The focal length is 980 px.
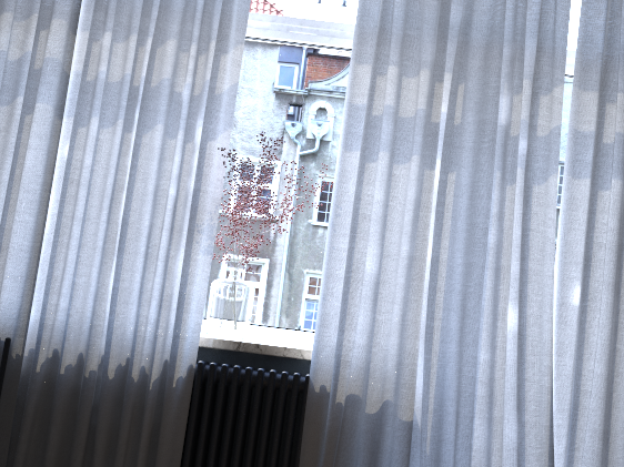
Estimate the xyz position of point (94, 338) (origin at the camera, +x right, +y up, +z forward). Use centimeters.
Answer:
(-81, -39, 376)

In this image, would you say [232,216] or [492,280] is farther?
[232,216]

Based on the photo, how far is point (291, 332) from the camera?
4.13 meters

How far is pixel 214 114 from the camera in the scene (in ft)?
12.6

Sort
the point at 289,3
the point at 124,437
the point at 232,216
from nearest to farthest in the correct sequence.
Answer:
the point at 124,437 → the point at 232,216 → the point at 289,3

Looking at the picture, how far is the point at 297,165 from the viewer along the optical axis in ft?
13.9

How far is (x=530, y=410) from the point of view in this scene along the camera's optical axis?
3618 mm

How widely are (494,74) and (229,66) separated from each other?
41.2 inches

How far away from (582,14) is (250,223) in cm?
162

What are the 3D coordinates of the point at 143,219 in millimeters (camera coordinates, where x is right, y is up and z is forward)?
(-649, 57, 3851)

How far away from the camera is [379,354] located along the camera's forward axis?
370 centimetres

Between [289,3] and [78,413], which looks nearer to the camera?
[78,413]

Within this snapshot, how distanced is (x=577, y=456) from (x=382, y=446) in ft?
2.37

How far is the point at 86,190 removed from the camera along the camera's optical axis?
3878mm

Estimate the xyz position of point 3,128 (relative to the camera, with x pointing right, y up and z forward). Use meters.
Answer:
(-1.21, 0.42, 3.93)

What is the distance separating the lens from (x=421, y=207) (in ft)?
12.3

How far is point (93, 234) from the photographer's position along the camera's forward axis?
12.6 ft

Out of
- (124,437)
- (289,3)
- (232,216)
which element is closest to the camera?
(124,437)

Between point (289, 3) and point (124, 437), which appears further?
point (289, 3)

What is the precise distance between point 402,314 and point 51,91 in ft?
5.41

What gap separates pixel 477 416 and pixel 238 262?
1.21 metres

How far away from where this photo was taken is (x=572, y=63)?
422cm

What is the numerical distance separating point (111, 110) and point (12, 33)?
20.7 inches
